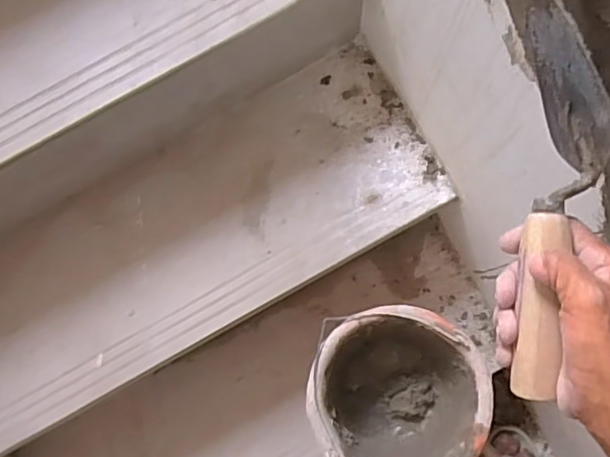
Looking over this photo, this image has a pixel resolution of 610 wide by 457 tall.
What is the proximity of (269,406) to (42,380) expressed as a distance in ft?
1.18

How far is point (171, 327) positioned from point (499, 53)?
1.797 feet

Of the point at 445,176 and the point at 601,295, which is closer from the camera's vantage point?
the point at 601,295

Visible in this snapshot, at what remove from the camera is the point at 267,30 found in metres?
0.78

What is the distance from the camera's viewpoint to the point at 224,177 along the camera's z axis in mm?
808

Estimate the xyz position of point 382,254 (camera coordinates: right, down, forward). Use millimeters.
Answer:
(134, 46, 959)

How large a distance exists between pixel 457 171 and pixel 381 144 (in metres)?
0.12

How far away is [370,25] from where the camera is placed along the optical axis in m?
0.77

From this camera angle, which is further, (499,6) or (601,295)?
(499,6)

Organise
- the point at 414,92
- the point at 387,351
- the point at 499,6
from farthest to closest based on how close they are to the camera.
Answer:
the point at 387,351
the point at 414,92
the point at 499,6

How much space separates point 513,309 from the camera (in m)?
0.37

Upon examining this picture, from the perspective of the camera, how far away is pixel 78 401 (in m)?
0.77

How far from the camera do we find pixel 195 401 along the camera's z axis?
0.94m

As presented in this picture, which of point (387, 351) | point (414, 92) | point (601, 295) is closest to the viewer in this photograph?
point (601, 295)

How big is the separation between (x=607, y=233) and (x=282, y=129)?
47.3 cm

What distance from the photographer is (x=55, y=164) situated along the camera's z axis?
718mm

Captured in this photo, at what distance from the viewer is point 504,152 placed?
0.60m

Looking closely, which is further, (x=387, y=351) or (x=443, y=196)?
(x=387, y=351)

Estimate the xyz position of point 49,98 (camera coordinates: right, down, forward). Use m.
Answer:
(-0.303, -0.154, 0.652)

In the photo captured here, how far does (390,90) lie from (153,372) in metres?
0.60

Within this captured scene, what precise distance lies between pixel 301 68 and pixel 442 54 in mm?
259

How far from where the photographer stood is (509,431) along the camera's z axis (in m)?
1.06

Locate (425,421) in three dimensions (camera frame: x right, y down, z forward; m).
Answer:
(0.191, 0.305, 0.867)
